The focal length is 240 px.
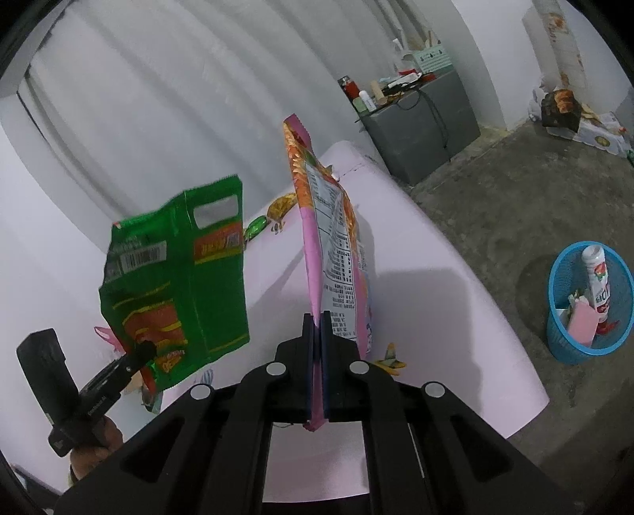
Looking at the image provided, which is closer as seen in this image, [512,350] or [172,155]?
[512,350]

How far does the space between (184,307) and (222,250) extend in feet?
0.24

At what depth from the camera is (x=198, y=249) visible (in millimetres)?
213

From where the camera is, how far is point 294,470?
0.17 meters

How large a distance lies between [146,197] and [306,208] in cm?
127.5

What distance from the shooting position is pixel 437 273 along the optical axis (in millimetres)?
219

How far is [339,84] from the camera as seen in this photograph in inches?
36.72

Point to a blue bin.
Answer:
(587,313)

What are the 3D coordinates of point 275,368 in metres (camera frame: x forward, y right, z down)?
(0.080, -0.014, 0.038)

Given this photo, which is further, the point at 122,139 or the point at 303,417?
the point at 122,139

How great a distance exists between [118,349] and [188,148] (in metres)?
1.13

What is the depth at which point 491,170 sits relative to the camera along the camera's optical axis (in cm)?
80.7

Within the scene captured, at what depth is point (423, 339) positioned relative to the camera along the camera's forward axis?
7.36 inches

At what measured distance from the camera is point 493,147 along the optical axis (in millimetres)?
867

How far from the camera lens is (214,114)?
867mm

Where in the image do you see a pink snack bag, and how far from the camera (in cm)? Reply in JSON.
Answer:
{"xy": [329, 254], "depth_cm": 14.3}

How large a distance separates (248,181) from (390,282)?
1.03 m

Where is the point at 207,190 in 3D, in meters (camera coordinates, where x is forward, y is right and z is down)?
(0.191, -0.093, -0.063)

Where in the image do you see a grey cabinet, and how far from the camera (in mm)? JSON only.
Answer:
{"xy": [420, 119], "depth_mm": 868}

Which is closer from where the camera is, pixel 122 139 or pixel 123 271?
pixel 123 271
